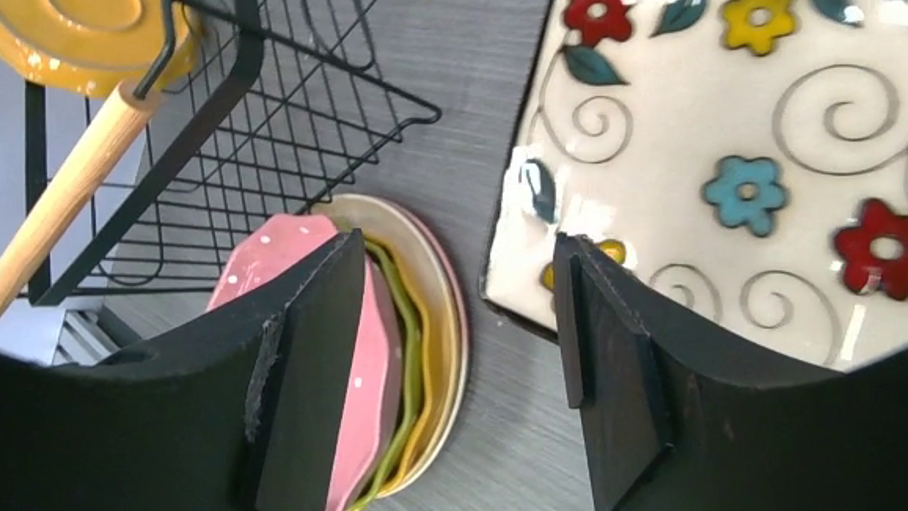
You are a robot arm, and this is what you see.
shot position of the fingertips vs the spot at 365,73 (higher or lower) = lower
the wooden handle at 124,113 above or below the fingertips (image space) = above
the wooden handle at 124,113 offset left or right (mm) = left by 146
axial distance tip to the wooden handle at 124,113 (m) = 0.105
